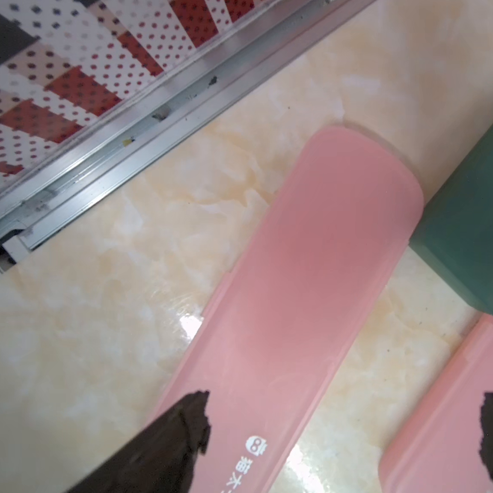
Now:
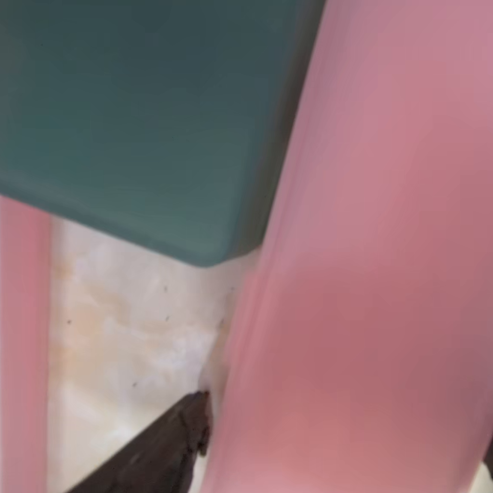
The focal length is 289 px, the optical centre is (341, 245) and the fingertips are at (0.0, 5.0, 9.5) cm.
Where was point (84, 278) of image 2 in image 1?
[390, 288]
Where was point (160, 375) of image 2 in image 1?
[403, 350]
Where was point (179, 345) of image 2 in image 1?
[419, 338]
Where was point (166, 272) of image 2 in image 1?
[430, 301]
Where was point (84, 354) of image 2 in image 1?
[371, 325]
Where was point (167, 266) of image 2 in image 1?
[432, 298]
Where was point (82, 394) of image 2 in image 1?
[358, 346]
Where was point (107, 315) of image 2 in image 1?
[392, 310]
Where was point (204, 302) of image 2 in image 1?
[441, 322]
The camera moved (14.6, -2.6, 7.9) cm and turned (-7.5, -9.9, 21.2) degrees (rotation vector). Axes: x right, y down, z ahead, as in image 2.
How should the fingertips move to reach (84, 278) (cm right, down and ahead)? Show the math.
Match in image 1: (390, 288)
Lens distortion: small
Without the rotation = (390, 288) rotated by (7.5, 9.9, -21.2) degrees = (448, 221)
Disparity in x = 448 − 84 = 364 px
Pixels from centre = 448 − 341 = 107 px
Depth = (focal length × move right − pixels from centre × move ahead) / disparity = (289 × 14.6 − 107 × 7.9) / 364 = (4219.4 − 845.3) / 364 = 3374.1 / 364 = 9.3 cm
Right of the camera = (x − centre x) × depth / focal length = (84 − 341) × 9.3 / 289 = -8.3 cm
Down from the camera = (y − centre y) × depth / focal length = (278 − 245) × 9.3 / 289 = 1.1 cm
From the fingertips = (right, down, depth) − fingertips = (-8.3, 1.1, 9.3) − (0.0, 5.0, 9.5) = (-8.3, -3.9, -0.2) cm
Would closing now pinch that exact spot? no
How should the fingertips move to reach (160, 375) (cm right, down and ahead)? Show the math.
Match in image 1: (403, 350)
Lens distortion: small
Without the rotation = (403, 350) rotated by (7.5, 9.9, -21.2) degrees = (482, 276)
Disparity in x = 482 − 160 = 322 px
Pixels from centre = 482 − 341 = 141 px
Depth = (focal length × move right − pixels from centre × move ahead) / disparity = (289 × 14.6 − 141 × 7.9) / 322 = (4219.4 − 1113.9) / 322 = 3105.5 / 322 = 9.6 cm
Right of the camera ≈ -6.1 cm
Down from the camera ≈ 4.1 cm
From the fingertips = (right, down, depth) − fingertips = (-6.1, 4.1, 9.6) − (0.0, 5.0, 9.5) = (-6.1, -0.9, 0.1) cm
Would closing now pinch that exact spot? no
